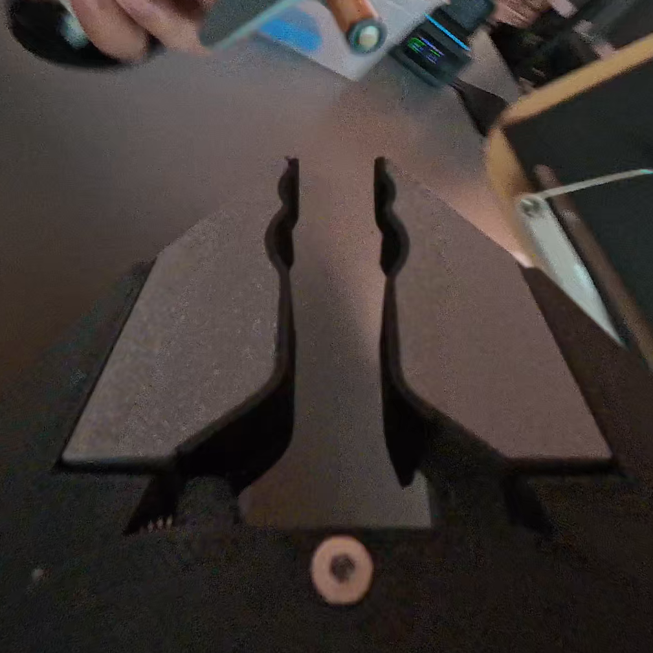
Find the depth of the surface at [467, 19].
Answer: The camera is 47.7 centimeters from the surface at [467, 19].
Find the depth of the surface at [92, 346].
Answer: The camera is 8.1 centimeters from the surface at [92, 346].
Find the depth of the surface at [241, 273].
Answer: The camera is 9.3 centimeters from the surface at [241, 273].
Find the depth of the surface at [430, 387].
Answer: The camera is 7.5 centimeters from the surface at [430, 387].
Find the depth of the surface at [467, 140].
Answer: The camera is 48.7 centimeters from the surface at [467, 140].
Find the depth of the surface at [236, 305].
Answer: The camera is 8.7 centimeters from the surface at [236, 305].
